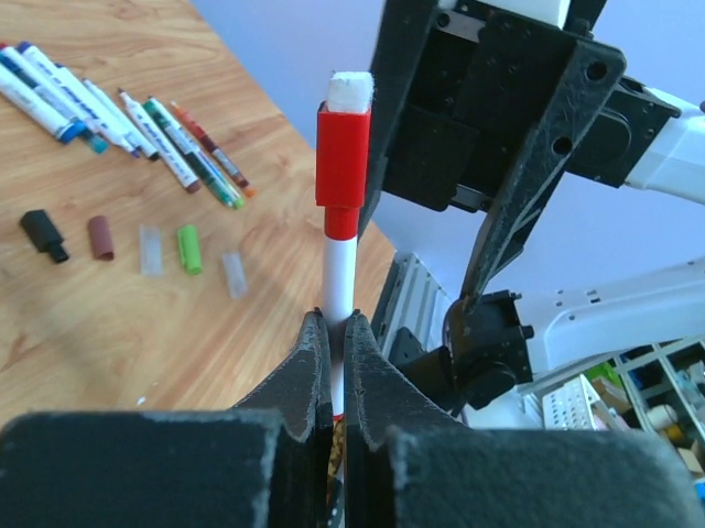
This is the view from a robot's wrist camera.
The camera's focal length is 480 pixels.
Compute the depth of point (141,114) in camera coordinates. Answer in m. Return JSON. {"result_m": 0.413}
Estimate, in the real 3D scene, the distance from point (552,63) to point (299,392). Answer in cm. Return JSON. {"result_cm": 19.5}
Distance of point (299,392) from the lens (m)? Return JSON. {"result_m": 0.086}
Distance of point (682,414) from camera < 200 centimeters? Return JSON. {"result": false}
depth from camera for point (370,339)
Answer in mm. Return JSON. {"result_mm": 119}
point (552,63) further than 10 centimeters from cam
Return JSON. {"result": true}
